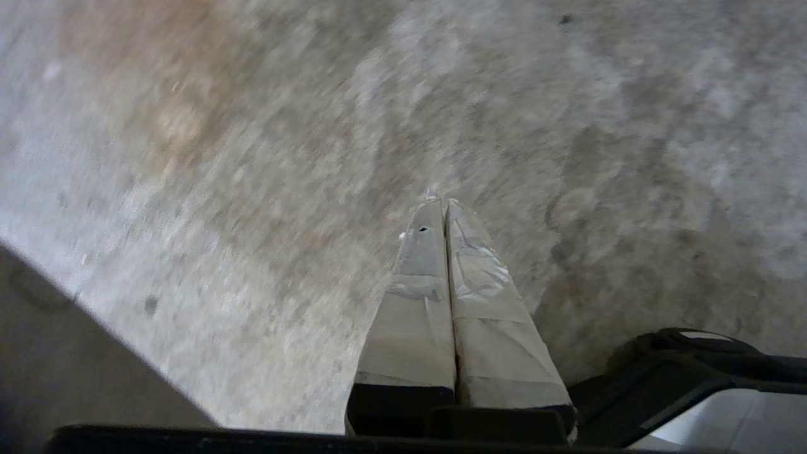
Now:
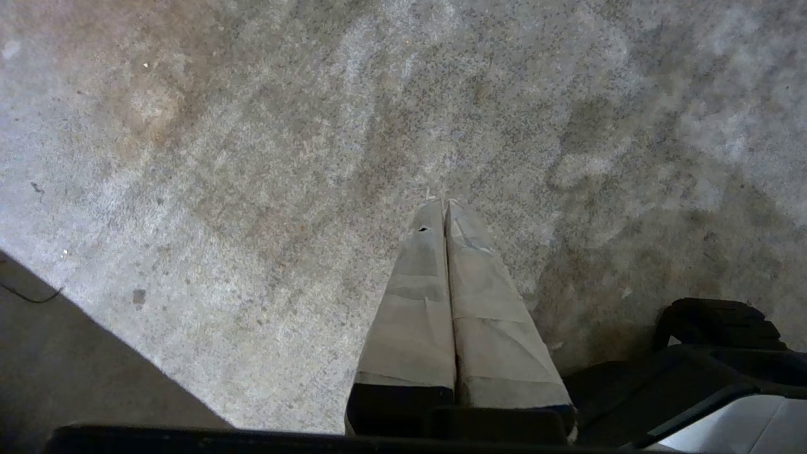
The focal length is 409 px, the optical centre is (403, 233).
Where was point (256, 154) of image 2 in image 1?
[272, 170]
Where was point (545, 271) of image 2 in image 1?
[542, 287]
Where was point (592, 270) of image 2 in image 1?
[588, 286]
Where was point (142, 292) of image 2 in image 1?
[154, 301]
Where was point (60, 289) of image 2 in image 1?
[75, 296]
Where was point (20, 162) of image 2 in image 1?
[49, 174]
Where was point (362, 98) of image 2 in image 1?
[373, 120]
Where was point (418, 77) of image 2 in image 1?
[425, 103]
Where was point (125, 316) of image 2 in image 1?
[136, 324]
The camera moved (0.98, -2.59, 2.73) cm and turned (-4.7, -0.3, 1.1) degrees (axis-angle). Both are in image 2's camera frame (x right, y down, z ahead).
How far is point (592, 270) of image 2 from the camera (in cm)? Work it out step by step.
Match in image 1: (588, 286)
Lens distortion: small
Corrected for the turn = (588, 286) rotated by (4.7, 0.3, -1.1) degrees = (590, 249)
Shift in y = 249 − 270 = -21 px
Pixels from centre = 249 − 233 = 16 px
Depth = (focal length × move down − pixels from centre × move ahead) / shift = (409 × (-2.59) − 16 × 2.73) / (-21) = (-1059.31 − 43.68) / (-21) = -1102.99 / (-21) = 52.5 cm
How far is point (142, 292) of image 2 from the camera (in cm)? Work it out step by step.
Match in image 1: (154, 301)
Lens distortion: small
Corrected for the turn = (154, 301) rotated by (4.7, 0.3, -1.1) degrees = (161, 271)
Shift in y = 271 − 292 = -21 px
Pixels from centre = 271 − 233 = 38 px
Depth = (focal length × move down − pixels from centre × move ahead) / shift = (409 × (-2.59) − 38 × 2.73) / (-21) = (-1059.31 − 103.74) / (-21) = -1163.05 / (-21) = 55.4 cm
